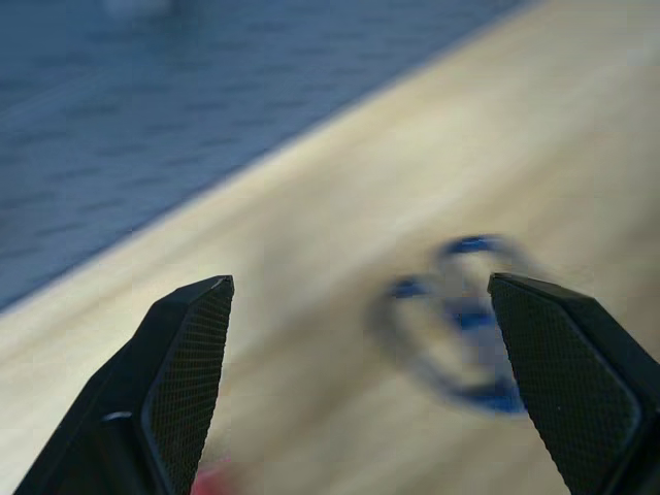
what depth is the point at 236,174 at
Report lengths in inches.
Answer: 11in
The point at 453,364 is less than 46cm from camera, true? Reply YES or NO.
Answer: YES
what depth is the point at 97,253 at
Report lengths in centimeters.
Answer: 25cm
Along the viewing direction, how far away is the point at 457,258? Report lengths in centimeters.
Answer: 23cm
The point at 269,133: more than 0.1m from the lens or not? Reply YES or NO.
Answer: YES
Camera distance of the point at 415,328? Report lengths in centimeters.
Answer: 21cm
